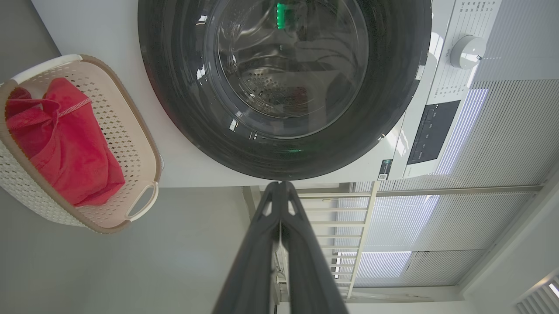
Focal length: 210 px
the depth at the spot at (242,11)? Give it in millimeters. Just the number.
382

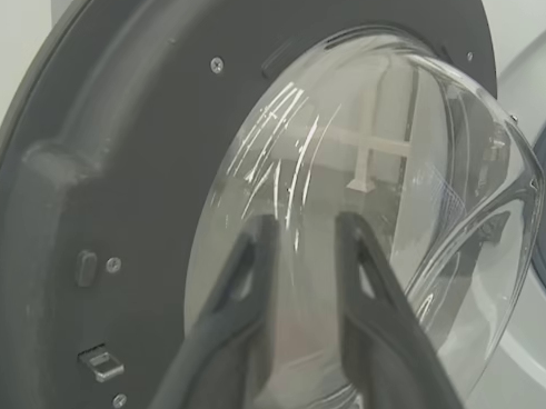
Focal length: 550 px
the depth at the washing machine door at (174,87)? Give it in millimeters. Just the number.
249

